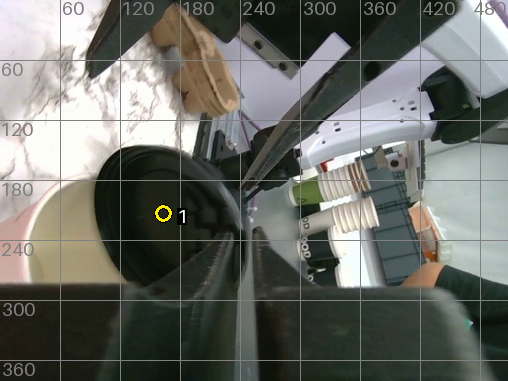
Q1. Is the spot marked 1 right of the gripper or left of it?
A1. left

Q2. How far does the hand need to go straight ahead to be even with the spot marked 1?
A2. approximately 0.7 inches

